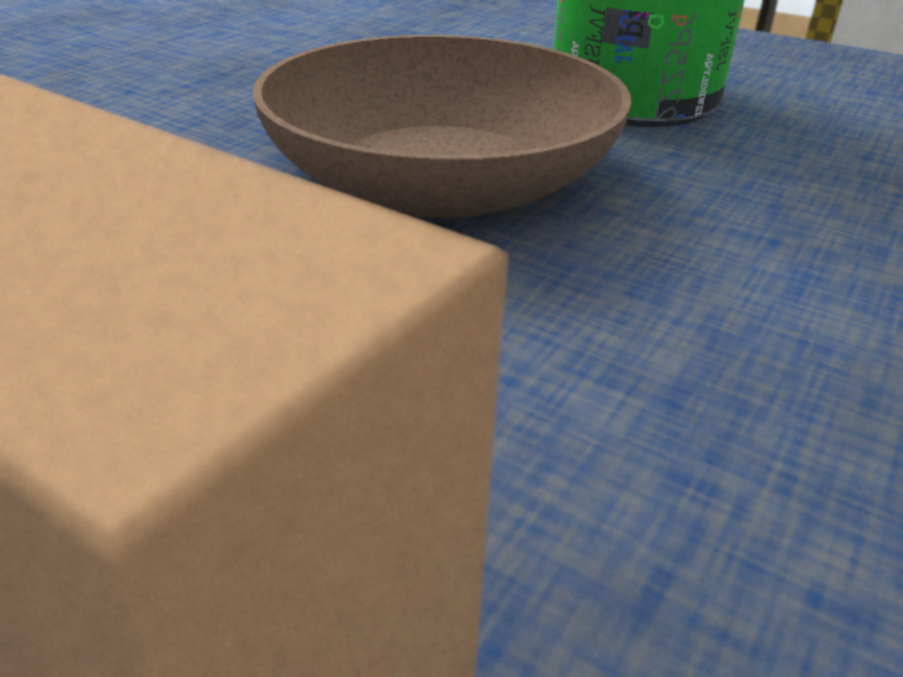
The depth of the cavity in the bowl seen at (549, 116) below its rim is 2.8 cm.
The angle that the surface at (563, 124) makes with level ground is 43 deg.
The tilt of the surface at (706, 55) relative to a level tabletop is 90 deg.
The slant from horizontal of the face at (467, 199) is 51 deg.
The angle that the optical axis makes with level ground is 36 deg.
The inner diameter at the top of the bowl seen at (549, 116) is 11.8 cm.
